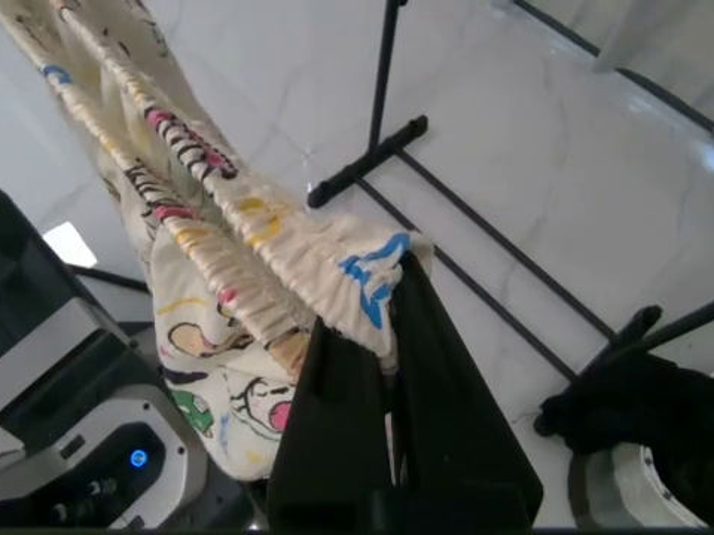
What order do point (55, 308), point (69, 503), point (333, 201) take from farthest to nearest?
point (333, 201) → point (55, 308) → point (69, 503)

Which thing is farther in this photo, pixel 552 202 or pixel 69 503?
pixel 552 202

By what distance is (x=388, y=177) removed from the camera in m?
1.244

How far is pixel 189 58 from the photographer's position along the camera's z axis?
1.374 metres

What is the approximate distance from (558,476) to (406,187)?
72.4cm

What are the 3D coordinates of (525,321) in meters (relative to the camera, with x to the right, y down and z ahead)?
(0.375, 0.122, 1.095)

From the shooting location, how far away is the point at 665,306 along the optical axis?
1.138m

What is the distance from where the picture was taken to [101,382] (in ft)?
1.674

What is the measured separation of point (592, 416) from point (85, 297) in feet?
2.128

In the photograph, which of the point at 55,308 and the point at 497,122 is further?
the point at 497,122

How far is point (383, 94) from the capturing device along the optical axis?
1041 mm

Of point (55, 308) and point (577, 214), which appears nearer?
point (55, 308)

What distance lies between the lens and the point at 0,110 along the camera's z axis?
122.3 cm

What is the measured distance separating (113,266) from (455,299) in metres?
0.782

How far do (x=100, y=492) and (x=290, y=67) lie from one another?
1.231 m

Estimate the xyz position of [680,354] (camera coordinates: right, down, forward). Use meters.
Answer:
(0.712, 0.192, 1.090)

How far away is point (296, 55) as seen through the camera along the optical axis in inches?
55.57

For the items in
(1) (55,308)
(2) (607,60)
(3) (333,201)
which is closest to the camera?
(1) (55,308)

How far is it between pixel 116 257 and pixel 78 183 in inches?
9.67

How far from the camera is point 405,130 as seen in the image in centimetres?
127.0

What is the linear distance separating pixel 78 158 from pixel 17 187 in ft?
0.524

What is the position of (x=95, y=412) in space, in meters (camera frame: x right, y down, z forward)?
(-0.276, 0.153, 0.489)

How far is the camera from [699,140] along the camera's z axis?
136.2cm
